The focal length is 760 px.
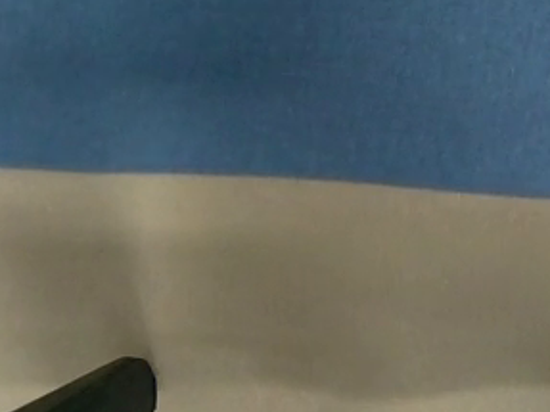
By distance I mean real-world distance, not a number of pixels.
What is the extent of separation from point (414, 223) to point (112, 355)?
0.07 metres

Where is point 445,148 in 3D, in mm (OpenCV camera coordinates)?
(31, -10, 135)

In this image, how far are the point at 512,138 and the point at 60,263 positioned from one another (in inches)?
3.57

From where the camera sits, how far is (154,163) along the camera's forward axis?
0.483 feet

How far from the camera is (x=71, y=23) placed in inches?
5.62

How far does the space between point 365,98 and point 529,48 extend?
0.03m

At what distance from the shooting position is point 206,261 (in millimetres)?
151

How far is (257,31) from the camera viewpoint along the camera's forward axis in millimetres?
136

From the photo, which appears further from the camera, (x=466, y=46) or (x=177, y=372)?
(x=177, y=372)

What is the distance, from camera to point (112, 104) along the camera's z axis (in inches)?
5.72

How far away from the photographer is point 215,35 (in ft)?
0.45

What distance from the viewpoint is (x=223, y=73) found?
0.458 feet

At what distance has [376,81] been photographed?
0.13 m

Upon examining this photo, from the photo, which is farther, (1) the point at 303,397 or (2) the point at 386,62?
(1) the point at 303,397

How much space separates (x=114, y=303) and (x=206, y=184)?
3.2 cm

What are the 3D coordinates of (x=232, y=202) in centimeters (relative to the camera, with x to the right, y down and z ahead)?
(-0.8, -0.1, 14.6)

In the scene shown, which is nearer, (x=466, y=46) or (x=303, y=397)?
(x=466, y=46)

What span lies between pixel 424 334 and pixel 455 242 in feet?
0.07

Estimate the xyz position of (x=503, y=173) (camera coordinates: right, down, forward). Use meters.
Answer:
(0.041, -0.006, 0.134)

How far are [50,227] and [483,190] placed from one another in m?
0.08

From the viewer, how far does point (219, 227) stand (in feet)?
0.49
